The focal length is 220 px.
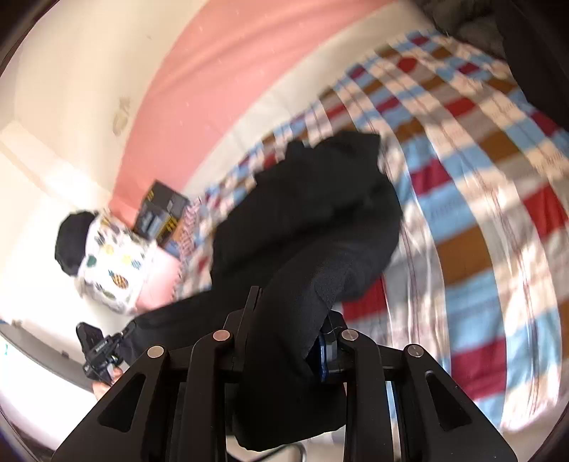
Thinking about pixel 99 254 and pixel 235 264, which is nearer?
pixel 235 264

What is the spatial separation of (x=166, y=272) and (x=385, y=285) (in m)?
1.084

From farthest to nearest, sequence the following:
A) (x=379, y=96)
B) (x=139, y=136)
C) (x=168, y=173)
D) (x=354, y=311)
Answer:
(x=168, y=173), (x=139, y=136), (x=379, y=96), (x=354, y=311)

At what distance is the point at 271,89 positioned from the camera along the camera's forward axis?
2.309 ft

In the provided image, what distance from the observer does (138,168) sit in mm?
1035

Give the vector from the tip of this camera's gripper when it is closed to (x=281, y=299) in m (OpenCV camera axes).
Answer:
(-0.002, -0.010, -0.037)

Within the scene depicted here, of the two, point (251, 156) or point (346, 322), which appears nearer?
point (346, 322)

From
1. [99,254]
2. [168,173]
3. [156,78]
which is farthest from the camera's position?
[168,173]

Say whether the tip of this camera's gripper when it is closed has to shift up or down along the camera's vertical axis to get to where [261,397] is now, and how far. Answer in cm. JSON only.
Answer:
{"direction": "down", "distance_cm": 2.1}

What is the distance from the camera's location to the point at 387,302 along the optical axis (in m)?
0.253

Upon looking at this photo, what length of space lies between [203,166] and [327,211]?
2.945ft

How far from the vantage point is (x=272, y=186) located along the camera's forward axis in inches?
17.87

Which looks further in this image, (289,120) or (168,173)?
(168,173)

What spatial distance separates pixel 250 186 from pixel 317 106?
393 millimetres

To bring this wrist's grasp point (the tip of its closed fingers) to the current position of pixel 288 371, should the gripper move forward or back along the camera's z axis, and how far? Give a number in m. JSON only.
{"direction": "back", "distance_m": 0.057}

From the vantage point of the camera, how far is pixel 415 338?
0.659 feet

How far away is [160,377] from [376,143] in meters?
0.442

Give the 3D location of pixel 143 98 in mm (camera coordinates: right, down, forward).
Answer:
(-644, -646, 696)

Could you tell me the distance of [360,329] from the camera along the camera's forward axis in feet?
0.854

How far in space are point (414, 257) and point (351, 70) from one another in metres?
0.734

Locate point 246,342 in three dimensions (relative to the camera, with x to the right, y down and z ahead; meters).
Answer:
(-0.014, 0.041, 0.079)

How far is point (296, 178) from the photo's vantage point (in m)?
0.399

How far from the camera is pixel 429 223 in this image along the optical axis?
254 millimetres

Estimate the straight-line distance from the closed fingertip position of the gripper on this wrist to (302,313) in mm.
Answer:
43

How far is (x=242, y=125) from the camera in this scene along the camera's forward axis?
84.5cm

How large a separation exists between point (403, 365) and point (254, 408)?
0.057 meters

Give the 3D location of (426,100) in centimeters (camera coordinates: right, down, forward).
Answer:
(32.7, -31.6, 34.0)
